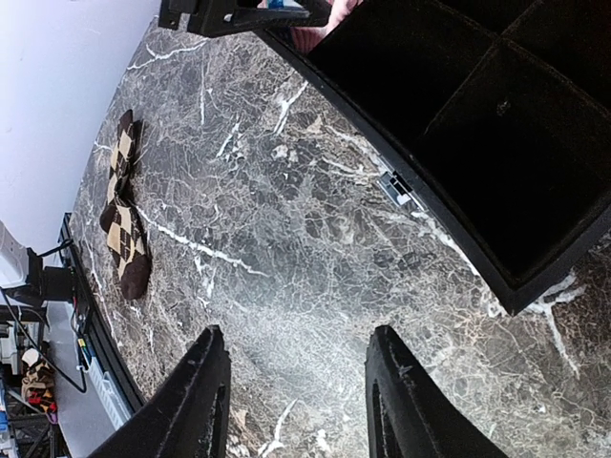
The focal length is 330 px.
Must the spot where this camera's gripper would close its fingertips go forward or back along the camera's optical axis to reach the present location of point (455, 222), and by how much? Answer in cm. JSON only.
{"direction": "forward", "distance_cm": 2.5}

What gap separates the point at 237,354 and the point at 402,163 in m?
0.21

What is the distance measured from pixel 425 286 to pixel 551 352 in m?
0.09

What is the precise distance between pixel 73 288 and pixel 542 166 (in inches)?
25.30

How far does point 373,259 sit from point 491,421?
125 millimetres

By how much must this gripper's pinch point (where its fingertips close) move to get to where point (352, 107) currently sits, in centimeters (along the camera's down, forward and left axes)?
(-8.4, 5.6, -2.4)

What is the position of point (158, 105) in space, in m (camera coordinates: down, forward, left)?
(-0.173, 0.406, 0.192)

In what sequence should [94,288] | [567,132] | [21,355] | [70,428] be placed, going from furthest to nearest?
[21,355] > [70,428] > [94,288] > [567,132]

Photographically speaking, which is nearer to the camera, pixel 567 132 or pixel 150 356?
pixel 567 132

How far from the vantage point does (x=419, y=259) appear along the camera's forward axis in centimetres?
18.3

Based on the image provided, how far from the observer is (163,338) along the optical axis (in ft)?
1.06

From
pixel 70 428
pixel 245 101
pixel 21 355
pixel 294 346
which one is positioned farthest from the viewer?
pixel 21 355

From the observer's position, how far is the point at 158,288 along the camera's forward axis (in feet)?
1.11

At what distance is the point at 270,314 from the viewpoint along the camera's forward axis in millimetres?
242

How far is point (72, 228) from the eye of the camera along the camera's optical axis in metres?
0.58

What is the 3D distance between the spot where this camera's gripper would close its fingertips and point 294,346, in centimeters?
15.5

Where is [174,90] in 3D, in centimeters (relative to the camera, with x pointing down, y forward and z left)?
(-18.4, 38.3, 16.0)

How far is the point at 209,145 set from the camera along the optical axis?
31.5 cm

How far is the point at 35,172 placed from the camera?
0.54 meters

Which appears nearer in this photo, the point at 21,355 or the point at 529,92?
the point at 529,92

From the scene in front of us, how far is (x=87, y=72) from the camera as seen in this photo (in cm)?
51.7

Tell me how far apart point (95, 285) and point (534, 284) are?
0.55 metres

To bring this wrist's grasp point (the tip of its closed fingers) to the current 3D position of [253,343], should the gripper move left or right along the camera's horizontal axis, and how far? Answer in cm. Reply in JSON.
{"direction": "left", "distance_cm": 3.5}

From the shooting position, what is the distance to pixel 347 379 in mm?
198

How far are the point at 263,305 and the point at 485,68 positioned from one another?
21.6 cm

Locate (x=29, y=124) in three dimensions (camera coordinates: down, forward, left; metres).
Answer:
(-0.211, 0.481, 0.534)

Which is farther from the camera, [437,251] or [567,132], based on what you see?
[437,251]
